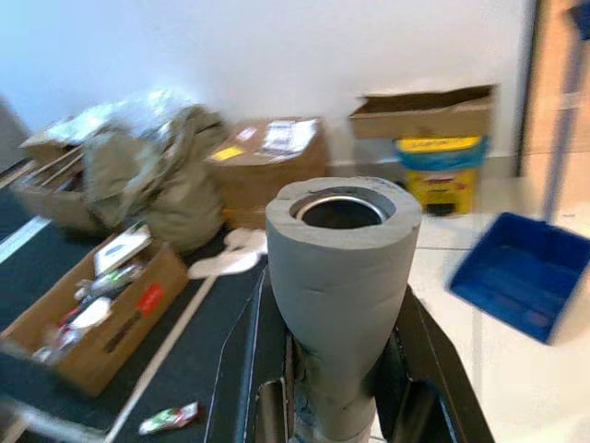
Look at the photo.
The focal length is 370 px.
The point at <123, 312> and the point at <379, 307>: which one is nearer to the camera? the point at <379, 307>
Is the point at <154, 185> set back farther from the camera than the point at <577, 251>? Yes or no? yes
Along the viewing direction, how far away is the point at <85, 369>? 104.7 cm
